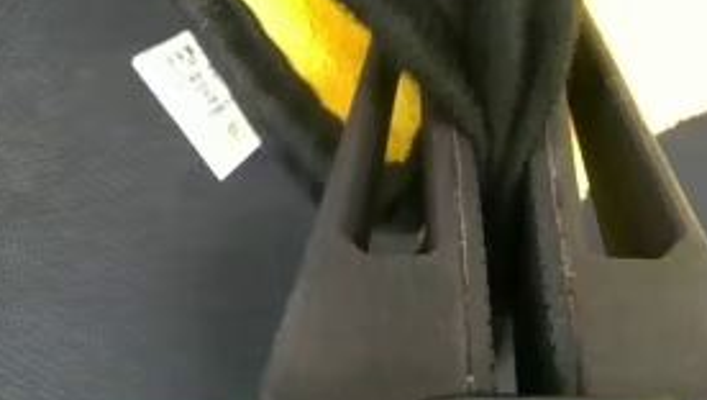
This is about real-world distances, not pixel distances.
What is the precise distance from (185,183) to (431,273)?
88 mm

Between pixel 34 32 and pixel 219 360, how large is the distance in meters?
0.07

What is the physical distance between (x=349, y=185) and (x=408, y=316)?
0.64 inches

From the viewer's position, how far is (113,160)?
0.15m

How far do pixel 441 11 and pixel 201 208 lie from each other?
0.08 meters

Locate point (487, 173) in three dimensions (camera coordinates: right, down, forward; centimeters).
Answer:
(1.5, -0.3, 9.0)

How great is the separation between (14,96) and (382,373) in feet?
0.33

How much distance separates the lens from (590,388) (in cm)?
7.0

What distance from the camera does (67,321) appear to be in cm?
15.5

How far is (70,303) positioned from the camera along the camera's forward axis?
15.4 centimetres

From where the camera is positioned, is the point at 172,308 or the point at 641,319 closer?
the point at 641,319

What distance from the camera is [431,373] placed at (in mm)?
73

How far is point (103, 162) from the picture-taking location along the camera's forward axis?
0.15 metres

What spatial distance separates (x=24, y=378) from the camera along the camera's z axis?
154 mm

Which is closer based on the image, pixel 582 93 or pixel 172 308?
pixel 582 93

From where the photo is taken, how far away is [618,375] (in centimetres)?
7.0

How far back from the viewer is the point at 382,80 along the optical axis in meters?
0.09

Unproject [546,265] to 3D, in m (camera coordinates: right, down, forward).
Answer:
(0.018, 0.006, 0.078)

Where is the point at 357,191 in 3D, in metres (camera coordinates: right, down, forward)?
(0.000, -0.001, 0.085)
